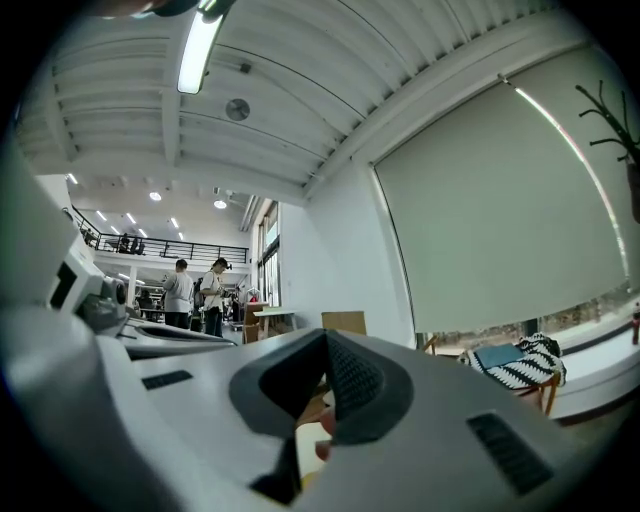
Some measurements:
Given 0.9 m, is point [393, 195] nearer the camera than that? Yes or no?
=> No.
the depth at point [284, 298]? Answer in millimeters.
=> 2744 mm.
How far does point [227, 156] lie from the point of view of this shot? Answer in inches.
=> 56.8 in.
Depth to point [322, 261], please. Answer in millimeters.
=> 1866 mm.
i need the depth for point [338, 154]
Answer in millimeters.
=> 1603 mm.
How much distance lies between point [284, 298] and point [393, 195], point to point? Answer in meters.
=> 2.443 m.
